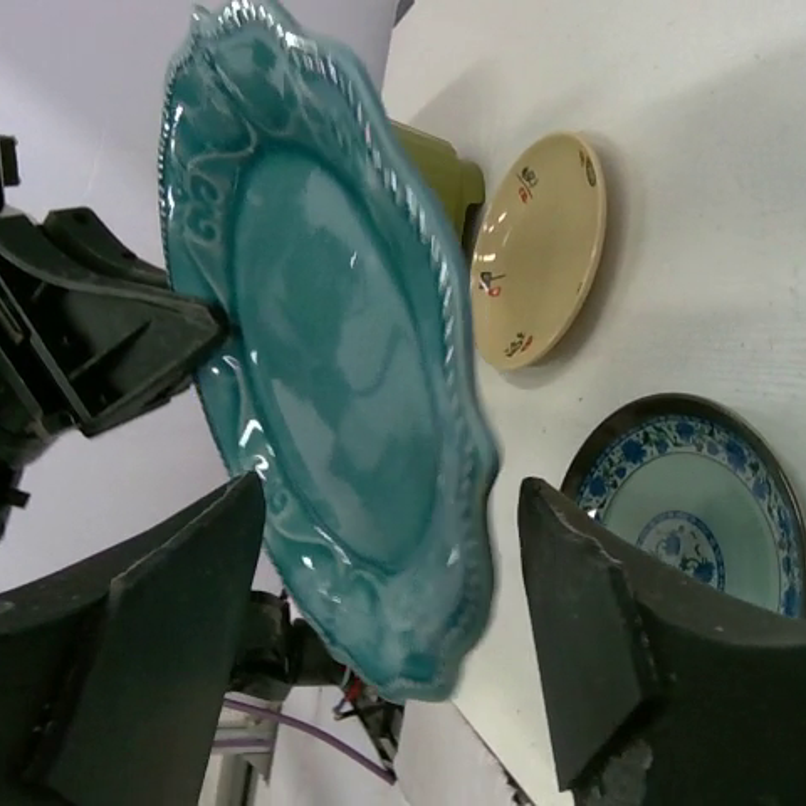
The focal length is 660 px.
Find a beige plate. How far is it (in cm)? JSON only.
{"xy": [543, 225], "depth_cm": 43.4}
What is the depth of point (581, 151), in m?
0.386
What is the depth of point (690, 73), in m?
0.328
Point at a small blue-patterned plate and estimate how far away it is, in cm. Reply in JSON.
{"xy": [677, 477], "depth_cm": 29.4}
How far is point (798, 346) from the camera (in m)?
0.251
